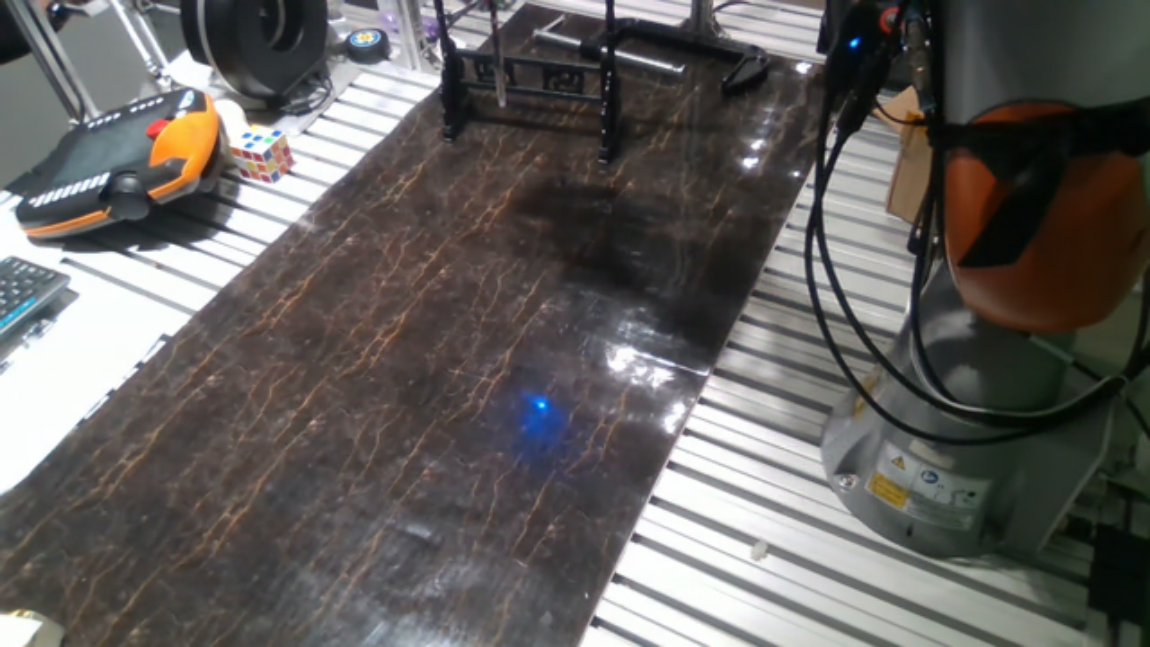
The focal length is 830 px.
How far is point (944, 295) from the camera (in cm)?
55.3
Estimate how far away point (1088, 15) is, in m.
0.433
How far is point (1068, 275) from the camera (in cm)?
47.9
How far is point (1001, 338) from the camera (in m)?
0.524
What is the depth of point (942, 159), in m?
0.520
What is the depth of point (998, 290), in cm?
50.5
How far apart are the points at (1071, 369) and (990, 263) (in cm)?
9.6
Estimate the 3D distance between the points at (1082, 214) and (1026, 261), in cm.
3.8
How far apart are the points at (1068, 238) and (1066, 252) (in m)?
0.009
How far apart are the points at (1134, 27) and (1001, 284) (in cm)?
15.2
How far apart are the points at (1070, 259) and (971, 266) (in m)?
0.054
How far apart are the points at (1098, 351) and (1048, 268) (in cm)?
7.1
